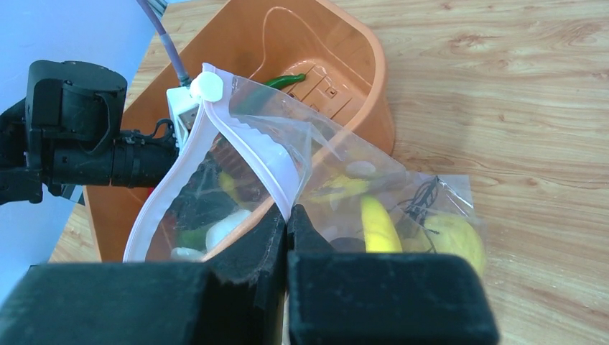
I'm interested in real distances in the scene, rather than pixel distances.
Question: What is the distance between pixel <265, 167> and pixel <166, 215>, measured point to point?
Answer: ~88 millimetres.

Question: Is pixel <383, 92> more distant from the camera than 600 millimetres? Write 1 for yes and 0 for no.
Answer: 0

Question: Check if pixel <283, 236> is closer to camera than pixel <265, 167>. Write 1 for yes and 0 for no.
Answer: 1

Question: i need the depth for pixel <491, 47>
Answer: ~398 millimetres.

